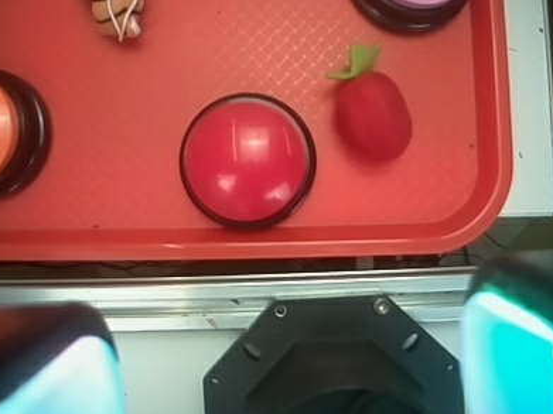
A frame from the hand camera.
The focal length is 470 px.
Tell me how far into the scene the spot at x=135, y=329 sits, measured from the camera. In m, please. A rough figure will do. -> Close to 0.30 m.
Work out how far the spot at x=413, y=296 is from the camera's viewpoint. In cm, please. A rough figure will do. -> Approximately 29 cm.
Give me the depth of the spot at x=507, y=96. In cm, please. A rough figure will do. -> 29 cm, roughly.
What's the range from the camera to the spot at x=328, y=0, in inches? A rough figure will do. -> Roughly 12 in from the viewpoint.
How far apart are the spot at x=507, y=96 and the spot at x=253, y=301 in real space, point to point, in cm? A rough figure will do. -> 21 cm
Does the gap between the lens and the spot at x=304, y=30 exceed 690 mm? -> nope
